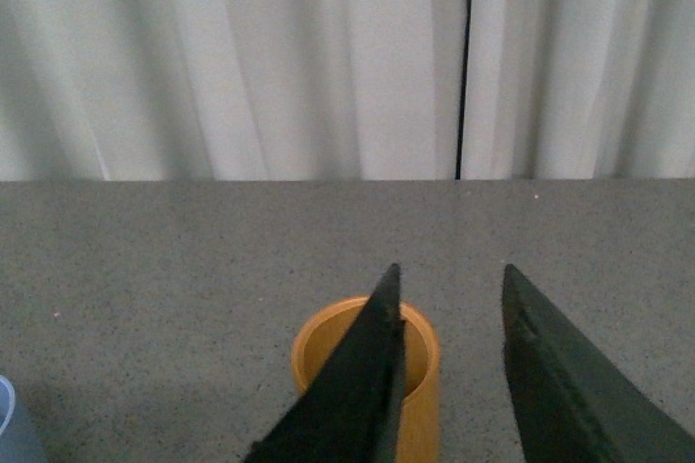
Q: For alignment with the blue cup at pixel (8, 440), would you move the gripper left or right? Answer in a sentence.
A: Compared with the jaws, the blue cup at pixel (8, 440) is off to the left.
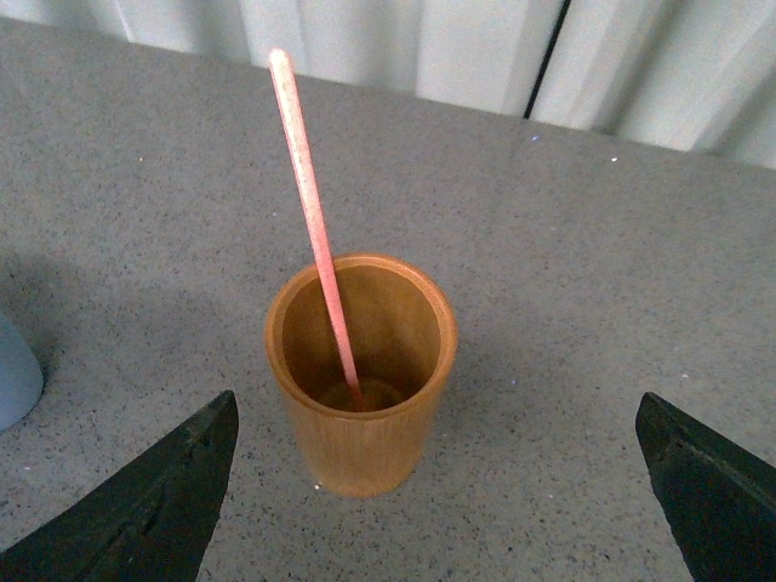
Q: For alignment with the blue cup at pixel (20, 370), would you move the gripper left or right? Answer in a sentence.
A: Compared with the jaws, the blue cup at pixel (20, 370) is off to the left.
